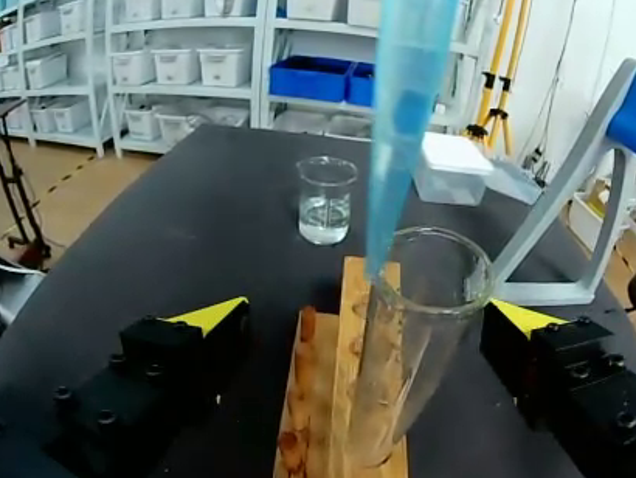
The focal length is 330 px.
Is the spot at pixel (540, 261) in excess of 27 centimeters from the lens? Yes.
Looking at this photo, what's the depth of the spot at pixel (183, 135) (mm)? 1887 millimeters.
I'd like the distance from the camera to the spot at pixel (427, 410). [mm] 221 millimeters.
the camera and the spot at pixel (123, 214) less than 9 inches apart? No.
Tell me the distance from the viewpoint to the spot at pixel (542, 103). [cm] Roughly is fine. 186 centimeters.
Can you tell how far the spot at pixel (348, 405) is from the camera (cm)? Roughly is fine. 15 centimeters.
